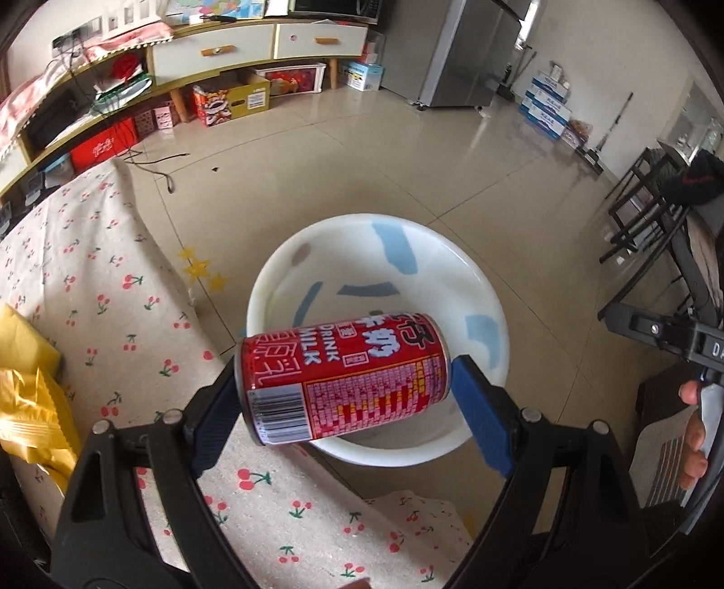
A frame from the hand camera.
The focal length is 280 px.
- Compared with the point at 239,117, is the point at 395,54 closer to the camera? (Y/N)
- N.
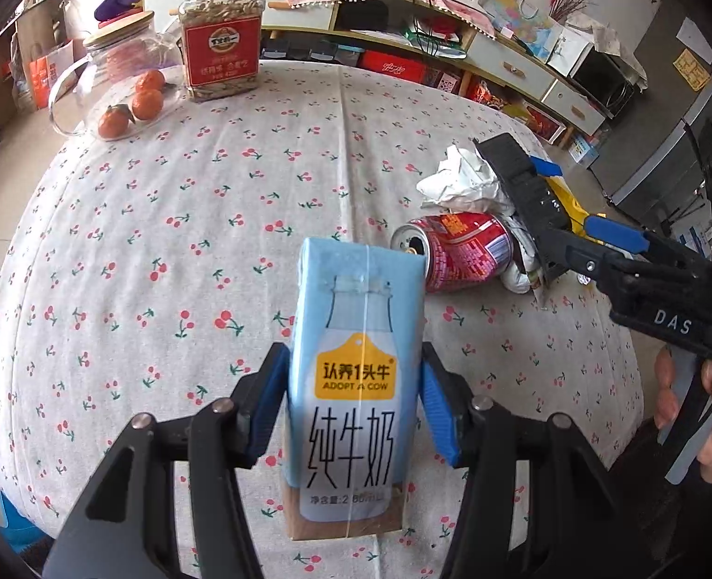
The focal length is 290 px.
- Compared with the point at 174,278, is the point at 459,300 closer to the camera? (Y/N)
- N.
